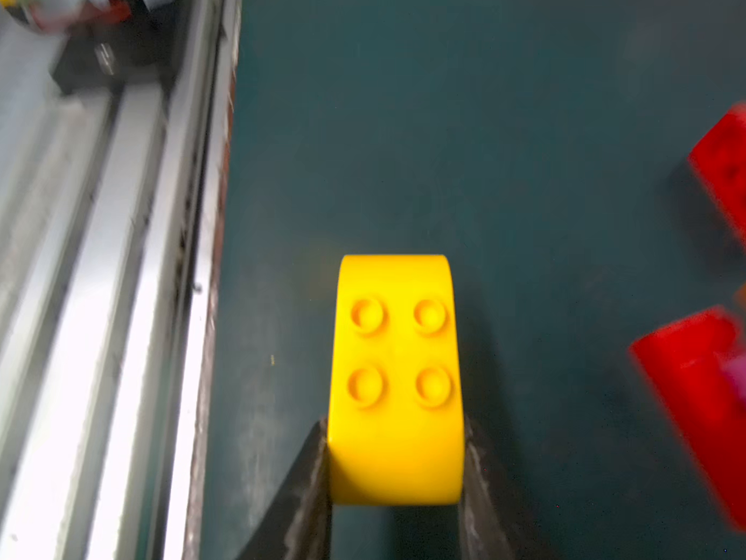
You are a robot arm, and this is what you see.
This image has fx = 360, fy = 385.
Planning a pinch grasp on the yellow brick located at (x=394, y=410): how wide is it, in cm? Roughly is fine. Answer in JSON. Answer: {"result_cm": 3}
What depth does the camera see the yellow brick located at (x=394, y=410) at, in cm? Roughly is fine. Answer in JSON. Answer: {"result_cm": 9}
